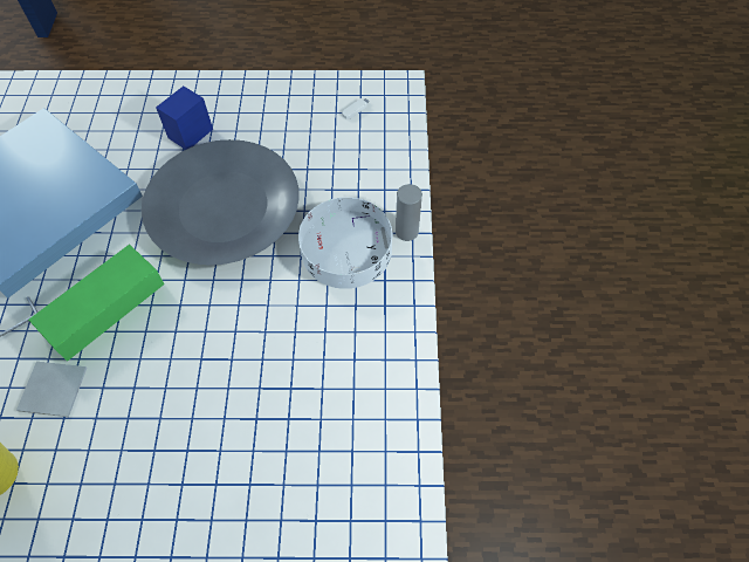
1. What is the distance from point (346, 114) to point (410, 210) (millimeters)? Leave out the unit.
235
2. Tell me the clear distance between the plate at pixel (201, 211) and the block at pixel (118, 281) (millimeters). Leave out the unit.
24
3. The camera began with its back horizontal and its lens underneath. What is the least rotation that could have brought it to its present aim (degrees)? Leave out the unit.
30
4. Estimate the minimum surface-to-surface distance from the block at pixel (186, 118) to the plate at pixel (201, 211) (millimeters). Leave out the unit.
15
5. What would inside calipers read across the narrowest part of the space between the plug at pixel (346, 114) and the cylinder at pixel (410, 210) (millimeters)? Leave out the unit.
195
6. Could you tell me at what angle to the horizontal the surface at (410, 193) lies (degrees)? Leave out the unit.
0
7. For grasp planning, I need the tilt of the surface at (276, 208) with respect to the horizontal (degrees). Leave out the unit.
21
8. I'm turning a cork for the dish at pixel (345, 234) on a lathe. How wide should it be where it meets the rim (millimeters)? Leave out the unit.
112
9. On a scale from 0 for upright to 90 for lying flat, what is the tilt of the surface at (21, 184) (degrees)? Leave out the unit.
90
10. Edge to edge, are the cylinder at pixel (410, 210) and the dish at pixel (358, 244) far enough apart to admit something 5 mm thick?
yes
